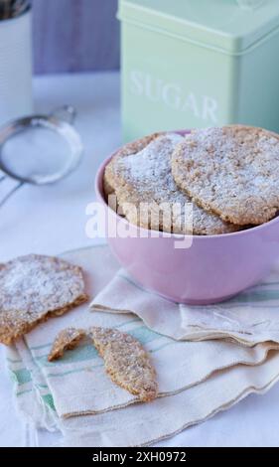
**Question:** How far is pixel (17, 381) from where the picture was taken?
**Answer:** roughly 0.750 m

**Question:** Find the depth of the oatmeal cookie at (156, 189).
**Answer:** roughly 0.776 m

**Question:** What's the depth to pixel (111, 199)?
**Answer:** roughly 0.792 m

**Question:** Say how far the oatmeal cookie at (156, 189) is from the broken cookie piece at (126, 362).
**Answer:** roughly 0.114 m

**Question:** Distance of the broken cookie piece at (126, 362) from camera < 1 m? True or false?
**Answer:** true

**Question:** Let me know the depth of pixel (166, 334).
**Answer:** roughly 0.779 m

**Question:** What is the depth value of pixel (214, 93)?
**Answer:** roughly 0.873 m

